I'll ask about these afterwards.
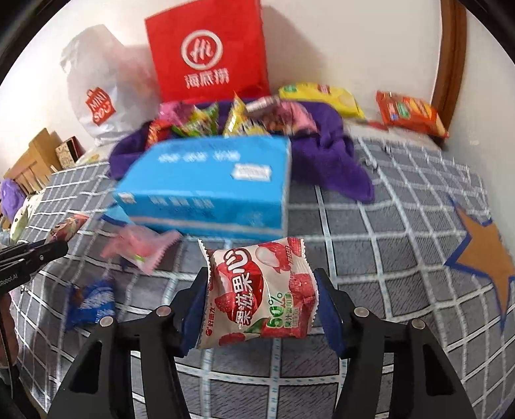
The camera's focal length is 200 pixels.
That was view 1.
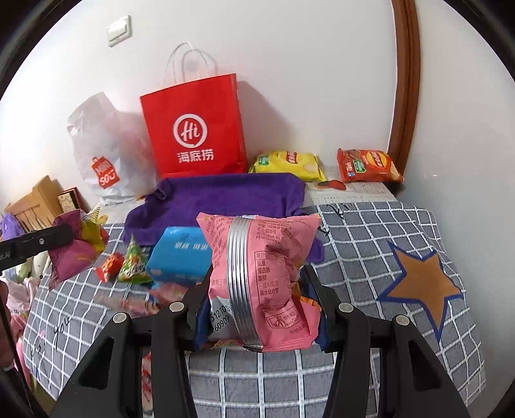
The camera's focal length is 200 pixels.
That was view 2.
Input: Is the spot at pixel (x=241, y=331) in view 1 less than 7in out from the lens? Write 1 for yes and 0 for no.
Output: 1
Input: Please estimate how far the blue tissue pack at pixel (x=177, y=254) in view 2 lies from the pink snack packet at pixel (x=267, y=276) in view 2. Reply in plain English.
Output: 7.9in or so.
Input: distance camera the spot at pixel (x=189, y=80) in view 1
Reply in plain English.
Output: 13.4in.
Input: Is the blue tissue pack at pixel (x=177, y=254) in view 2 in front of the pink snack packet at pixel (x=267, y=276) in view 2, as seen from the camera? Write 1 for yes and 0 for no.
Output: 0
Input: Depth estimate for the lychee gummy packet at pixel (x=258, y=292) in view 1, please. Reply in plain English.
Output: The depth is 3.7in.
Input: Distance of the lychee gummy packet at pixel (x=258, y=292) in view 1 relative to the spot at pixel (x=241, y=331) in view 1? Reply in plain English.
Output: Looks like 0.9in.
